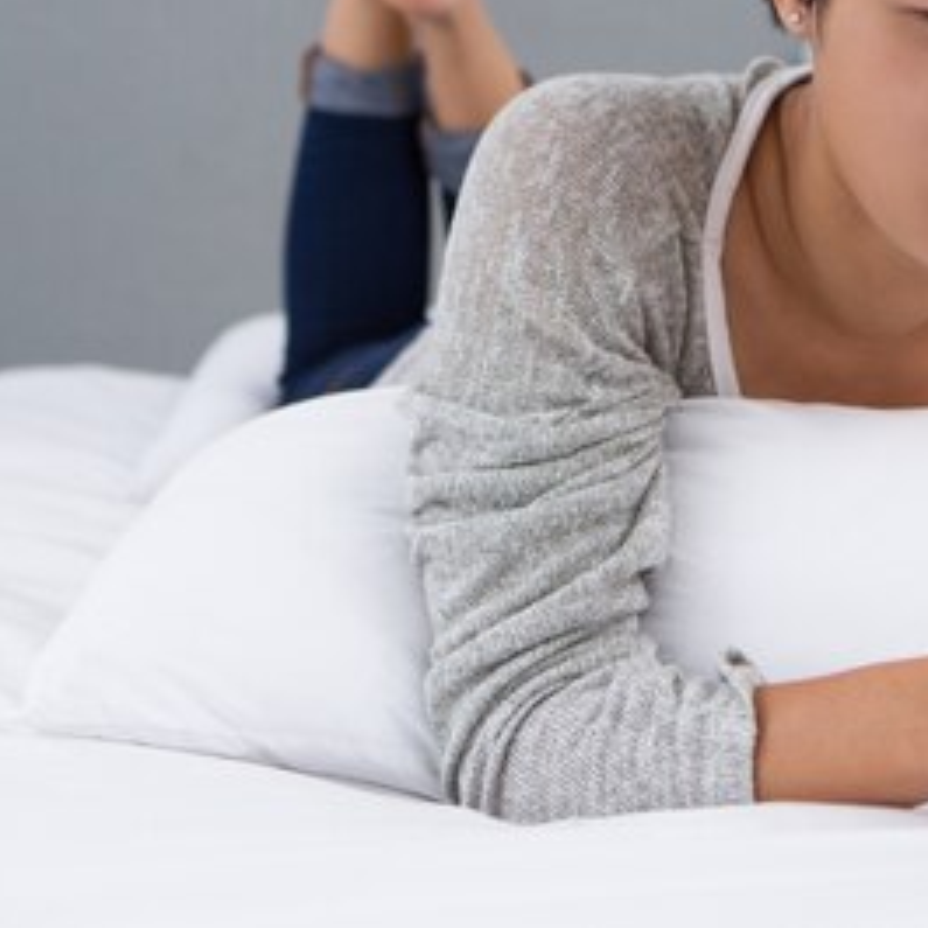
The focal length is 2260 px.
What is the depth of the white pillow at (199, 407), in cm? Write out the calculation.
Edges: (281, 314), (136, 498)
Real span ≈ 20.9 cm
Span in the image = √((281 − 136)² + (498 − 314)²) = 234 px
Distance = focal length × real span ÷ span in the image = 2260 × 20.9 ÷ 234 = 201.9 cm
